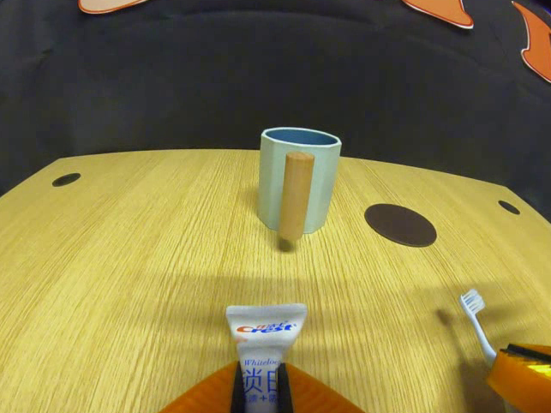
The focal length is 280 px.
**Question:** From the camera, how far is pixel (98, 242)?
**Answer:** It's roughly 259 millimetres from the lens.

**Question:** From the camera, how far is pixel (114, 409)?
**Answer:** It's roughly 106 millimetres from the lens.

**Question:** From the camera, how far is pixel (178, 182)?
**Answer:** It's roughly 397 millimetres from the lens.

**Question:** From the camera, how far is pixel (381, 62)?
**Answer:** It's roughly 404 millimetres from the lens.

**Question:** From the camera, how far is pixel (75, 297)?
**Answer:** It's roughly 186 millimetres from the lens.

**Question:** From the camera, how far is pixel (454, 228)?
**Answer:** It's roughly 338 millimetres from the lens.

